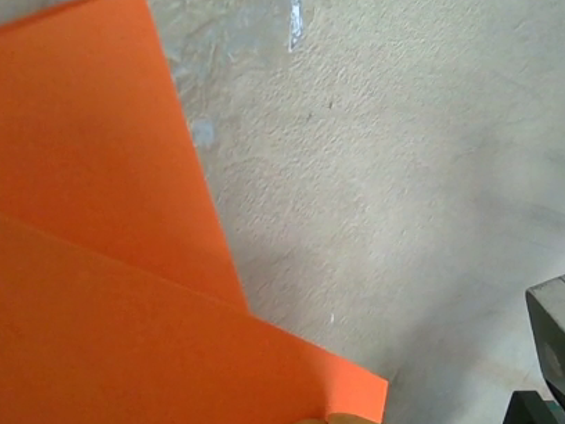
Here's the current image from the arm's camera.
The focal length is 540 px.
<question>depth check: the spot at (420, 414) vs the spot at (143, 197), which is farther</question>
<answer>the spot at (420, 414)</answer>
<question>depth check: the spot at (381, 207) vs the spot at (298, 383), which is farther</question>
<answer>the spot at (381, 207)</answer>
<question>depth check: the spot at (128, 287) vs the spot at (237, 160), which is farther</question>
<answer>the spot at (237, 160)</answer>
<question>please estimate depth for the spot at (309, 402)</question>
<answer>88 millimeters</answer>
